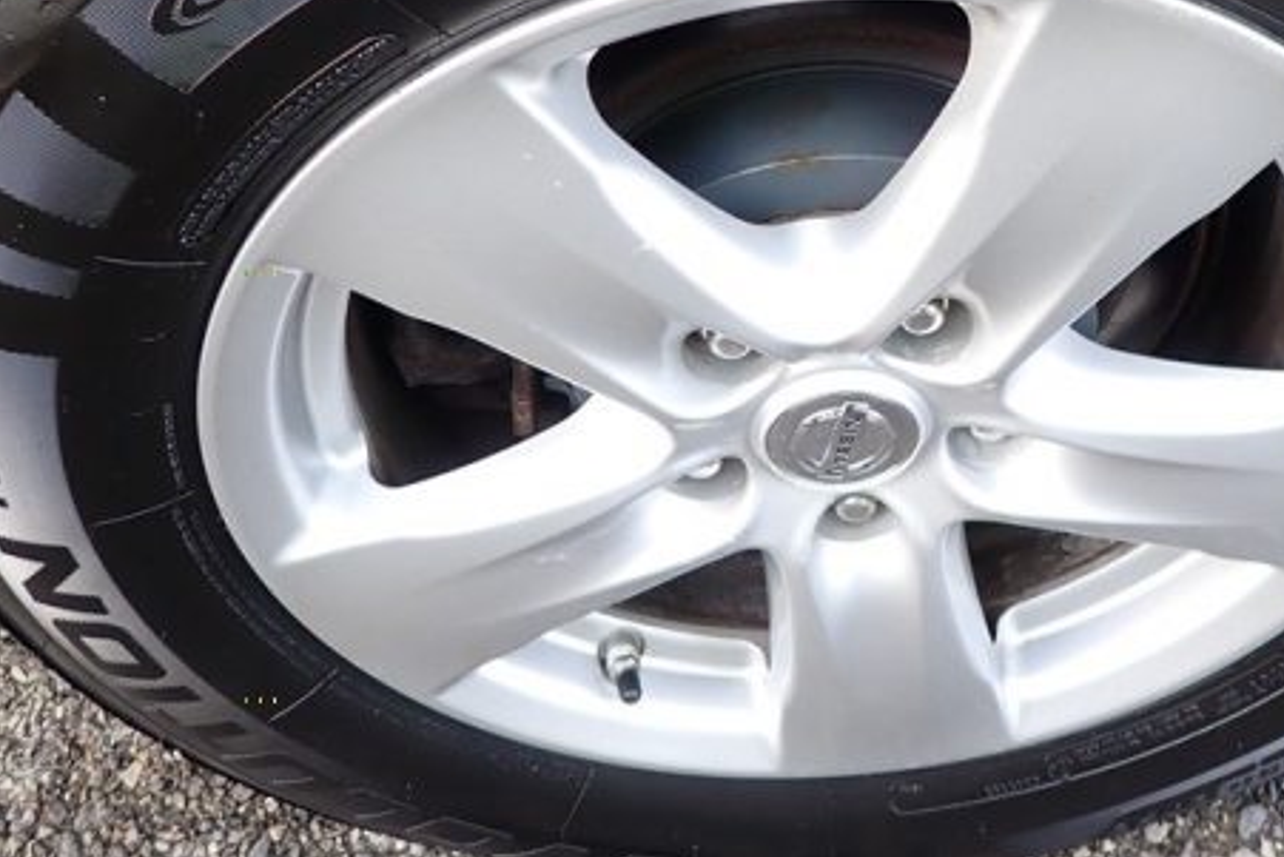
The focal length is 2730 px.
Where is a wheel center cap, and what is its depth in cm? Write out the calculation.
Location: (841, 437)
Edges: (767, 445), (918, 431)
Size in the image = sqrt((918 - 767)^2 + (445 - 431)^2) = 152 px
Real size: about 5.5 cm
Depth = focal length * real size / size in the image = 2730 * 5.5 / 152 = 98.8 cm
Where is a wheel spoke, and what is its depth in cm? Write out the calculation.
Location: (533, 237)
Edges: (306, 169), (784, 306)
Size in the image = sqrt((784 - 306)^2 + (306 - 169)^2) = 497 px
Real size: about 17.0 cm
Depth = focal length * real size / size in the image = 2730 * 17.0 / 497 = 93.4 cm
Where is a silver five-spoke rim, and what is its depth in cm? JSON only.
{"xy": [832, 382], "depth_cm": 97.8}
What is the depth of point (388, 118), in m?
0.892
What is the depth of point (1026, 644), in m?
1.103
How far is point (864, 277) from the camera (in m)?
0.957
